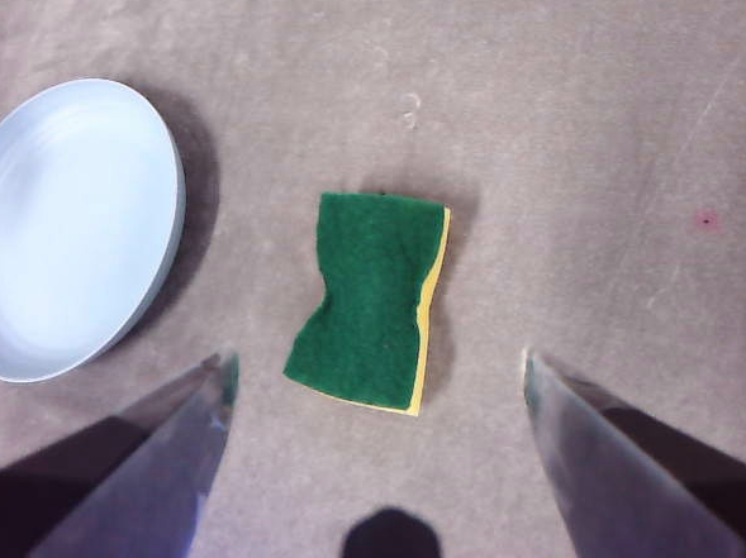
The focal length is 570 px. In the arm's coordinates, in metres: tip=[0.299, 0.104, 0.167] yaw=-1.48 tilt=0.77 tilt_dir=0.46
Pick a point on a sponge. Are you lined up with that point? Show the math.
Sponge: at (380, 375)
Where the gripper would land if it went straight down: (485, 408)
Gap right in the image: about -0.041 m
Gap up in the image: about 0.012 m
Image right, in the arm's axes = (cos(yaw), sin(yaw)) = (cos(-1.48), sin(-1.48)) = (0.091, -0.996)
Image up, in the arm's axes = (-sin(yaw), cos(yaw)) = (0.996, 0.091)
Move = gap right * image right + gap up * image up = -0.041 * (0.091, -0.996) + 0.012 * (0.996, 0.091) = (0.008, 0.042) m
New position = tip + move = (0.299, 0.104) + (0.008, 0.042) = (0.307, 0.146) m
Length of the move = sqrt(0.008^2 + 0.042^2) = 0.043 m
Lined up (within 0.02 m)? 0.043 >= 0.02, so no
